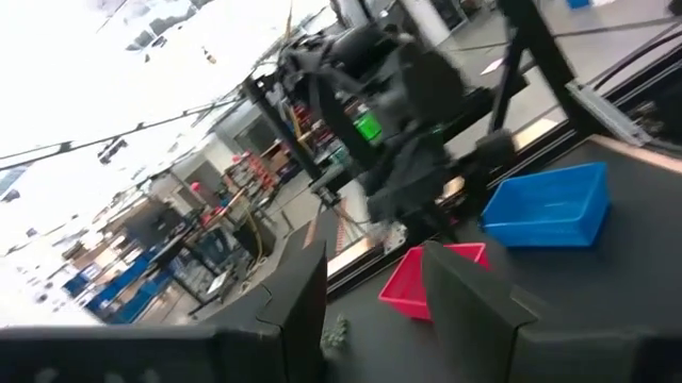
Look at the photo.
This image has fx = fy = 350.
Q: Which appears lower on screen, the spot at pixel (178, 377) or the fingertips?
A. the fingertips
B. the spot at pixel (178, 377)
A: B.
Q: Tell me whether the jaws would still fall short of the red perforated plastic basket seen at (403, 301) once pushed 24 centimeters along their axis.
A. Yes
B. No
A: A.
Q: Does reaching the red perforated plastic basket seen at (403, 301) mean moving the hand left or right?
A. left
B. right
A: B.
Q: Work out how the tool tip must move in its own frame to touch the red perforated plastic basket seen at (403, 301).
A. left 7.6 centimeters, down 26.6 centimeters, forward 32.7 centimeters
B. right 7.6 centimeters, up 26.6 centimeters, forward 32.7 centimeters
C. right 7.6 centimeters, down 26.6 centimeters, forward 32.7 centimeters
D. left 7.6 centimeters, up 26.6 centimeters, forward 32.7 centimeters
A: C.
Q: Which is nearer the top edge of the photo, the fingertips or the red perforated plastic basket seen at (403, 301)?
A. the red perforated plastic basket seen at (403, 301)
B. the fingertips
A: B.
